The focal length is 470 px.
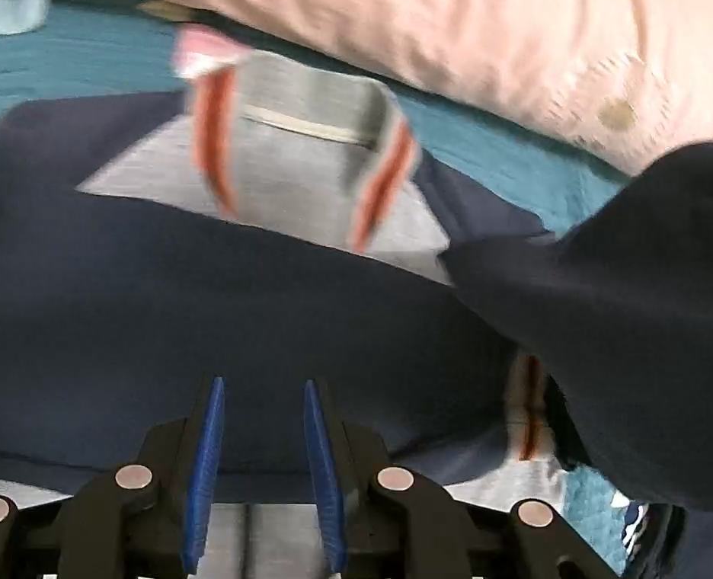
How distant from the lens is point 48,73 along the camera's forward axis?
0.759 feet

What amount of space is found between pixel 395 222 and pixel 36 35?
281mm

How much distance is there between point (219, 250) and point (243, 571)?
165mm

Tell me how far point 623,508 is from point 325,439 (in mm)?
446

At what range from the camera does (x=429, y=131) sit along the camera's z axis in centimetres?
34.7

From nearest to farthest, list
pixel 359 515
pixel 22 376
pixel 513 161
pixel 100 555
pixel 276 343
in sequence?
pixel 100 555, pixel 359 515, pixel 22 376, pixel 276 343, pixel 513 161

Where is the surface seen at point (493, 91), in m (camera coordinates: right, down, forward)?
(0.105, -0.140, 0.313)

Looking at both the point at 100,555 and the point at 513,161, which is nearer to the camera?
the point at 100,555

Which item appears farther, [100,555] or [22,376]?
[22,376]

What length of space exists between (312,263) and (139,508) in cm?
19.9

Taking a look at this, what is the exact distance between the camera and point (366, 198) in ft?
1.00

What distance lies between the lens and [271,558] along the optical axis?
205mm

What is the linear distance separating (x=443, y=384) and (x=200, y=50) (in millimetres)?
277

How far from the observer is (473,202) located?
13.90 inches

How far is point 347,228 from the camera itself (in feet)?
0.97

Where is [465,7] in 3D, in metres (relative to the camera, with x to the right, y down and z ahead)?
(0.074, -0.167, 0.246)

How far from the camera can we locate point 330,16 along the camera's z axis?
25.3cm

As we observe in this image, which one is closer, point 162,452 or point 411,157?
point 162,452

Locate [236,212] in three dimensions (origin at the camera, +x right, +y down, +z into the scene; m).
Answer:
(-0.068, -0.044, 0.261)

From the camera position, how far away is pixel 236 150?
0.889 ft

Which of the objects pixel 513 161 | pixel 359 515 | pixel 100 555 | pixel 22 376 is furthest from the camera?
pixel 513 161

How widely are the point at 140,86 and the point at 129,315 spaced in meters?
0.16

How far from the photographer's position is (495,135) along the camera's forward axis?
1.266ft
